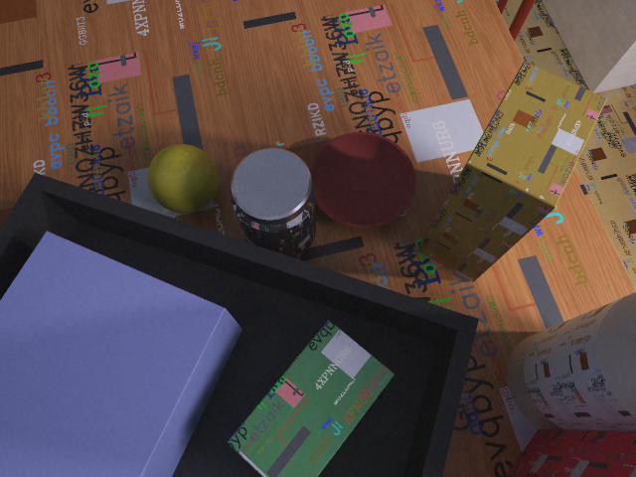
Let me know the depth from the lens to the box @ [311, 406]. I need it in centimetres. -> 36 cm
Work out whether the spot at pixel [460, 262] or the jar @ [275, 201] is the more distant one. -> The spot at pixel [460, 262]
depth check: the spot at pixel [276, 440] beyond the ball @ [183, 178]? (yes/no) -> No
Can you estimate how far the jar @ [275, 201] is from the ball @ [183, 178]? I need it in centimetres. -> 11 cm
